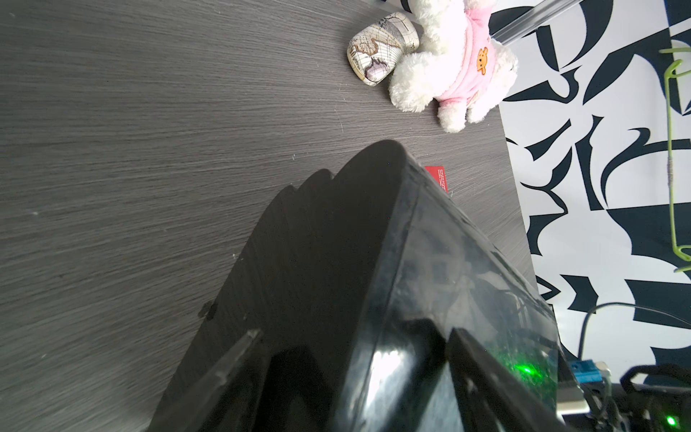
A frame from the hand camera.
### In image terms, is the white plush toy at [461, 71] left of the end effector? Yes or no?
No.

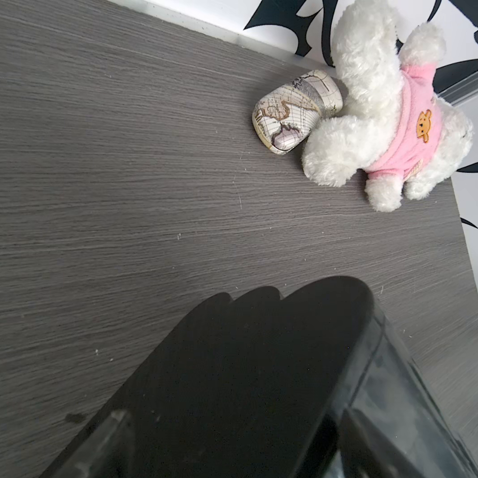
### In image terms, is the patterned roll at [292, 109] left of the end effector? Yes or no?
No.

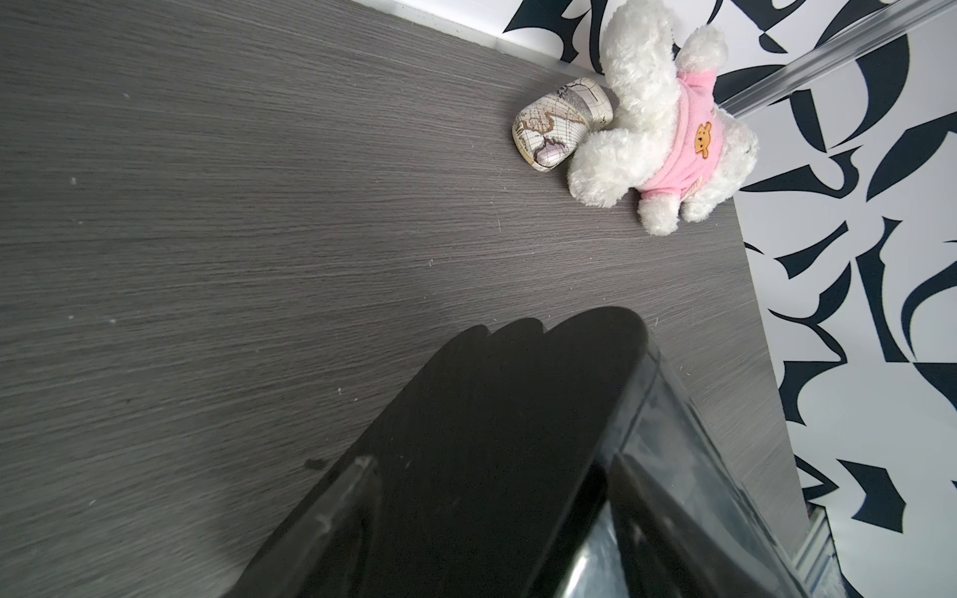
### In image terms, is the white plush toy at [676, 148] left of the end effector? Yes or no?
No.

